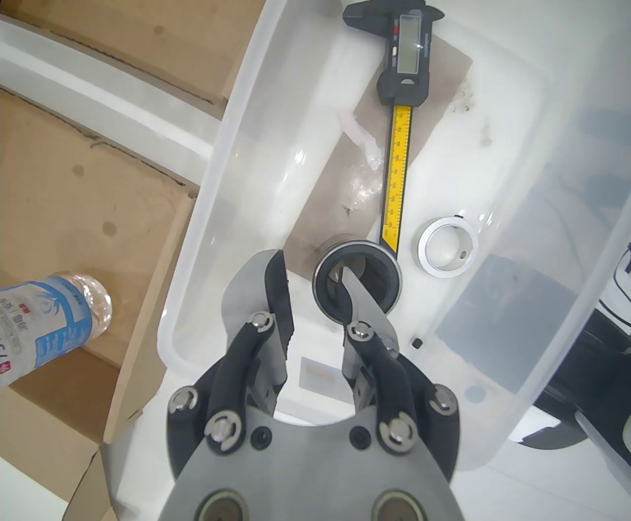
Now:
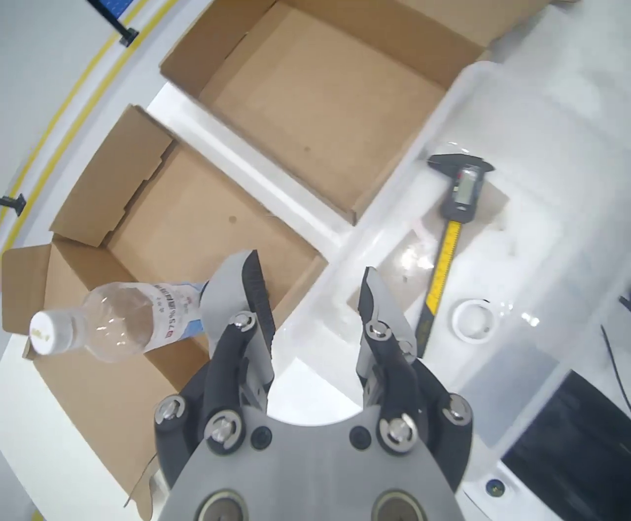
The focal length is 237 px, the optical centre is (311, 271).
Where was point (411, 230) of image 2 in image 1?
[343, 134]
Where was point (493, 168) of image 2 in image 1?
[441, 15]
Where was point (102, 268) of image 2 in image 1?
out of view
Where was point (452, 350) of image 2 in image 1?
[423, 290]
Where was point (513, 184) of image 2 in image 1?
[475, 39]
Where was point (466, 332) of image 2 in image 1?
[437, 264]
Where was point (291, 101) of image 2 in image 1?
out of view
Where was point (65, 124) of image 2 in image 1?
out of view
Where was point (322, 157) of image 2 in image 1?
[183, 40]
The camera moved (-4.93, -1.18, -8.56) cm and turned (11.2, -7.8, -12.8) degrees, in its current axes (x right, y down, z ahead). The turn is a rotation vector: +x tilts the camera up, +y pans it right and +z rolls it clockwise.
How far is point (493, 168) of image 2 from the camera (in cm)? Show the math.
Match in image 1: (441, 15)
Lens distortion: too large to triangulate
Depth by eye ≈ 25.3 cm
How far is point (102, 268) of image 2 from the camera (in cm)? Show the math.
Match in image 1: out of view, so can't triangulate
Depth by eye ≈ 32.2 cm
